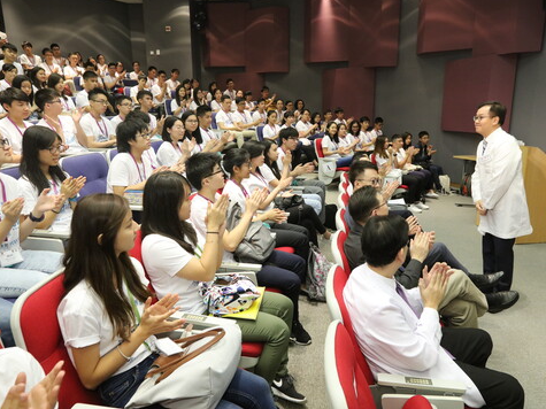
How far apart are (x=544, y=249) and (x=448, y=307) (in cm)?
279

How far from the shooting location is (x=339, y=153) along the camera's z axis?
7195 millimetres

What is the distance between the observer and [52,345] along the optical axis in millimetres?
1358

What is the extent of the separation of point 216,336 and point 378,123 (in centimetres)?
812

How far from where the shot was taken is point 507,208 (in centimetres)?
309

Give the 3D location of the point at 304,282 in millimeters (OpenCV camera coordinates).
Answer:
(272, 668, 3383)

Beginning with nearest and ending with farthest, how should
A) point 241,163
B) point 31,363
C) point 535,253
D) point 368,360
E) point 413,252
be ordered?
point 31,363 → point 368,360 → point 413,252 → point 241,163 → point 535,253

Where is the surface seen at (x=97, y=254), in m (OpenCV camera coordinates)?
(-0.62, 0.18, 1.42)

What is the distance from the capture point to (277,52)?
11184 millimetres

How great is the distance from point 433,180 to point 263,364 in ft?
20.4

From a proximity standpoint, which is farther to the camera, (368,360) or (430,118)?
(430,118)

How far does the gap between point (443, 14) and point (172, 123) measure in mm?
5996

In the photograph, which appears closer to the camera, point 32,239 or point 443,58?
point 32,239

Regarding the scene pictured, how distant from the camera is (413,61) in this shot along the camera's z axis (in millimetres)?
8435

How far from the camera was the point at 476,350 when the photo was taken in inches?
73.7

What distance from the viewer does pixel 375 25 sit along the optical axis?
8.91 meters

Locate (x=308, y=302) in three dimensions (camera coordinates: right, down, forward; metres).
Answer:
(0.29, 0.80, 3.19)

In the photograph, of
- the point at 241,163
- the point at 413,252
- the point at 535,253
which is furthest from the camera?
the point at 535,253

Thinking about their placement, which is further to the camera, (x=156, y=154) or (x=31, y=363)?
(x=156, y=154)

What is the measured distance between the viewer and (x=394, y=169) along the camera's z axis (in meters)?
6.04

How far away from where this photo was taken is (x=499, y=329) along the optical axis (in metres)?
2.79

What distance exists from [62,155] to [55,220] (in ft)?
4.01

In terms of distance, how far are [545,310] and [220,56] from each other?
11030 mm
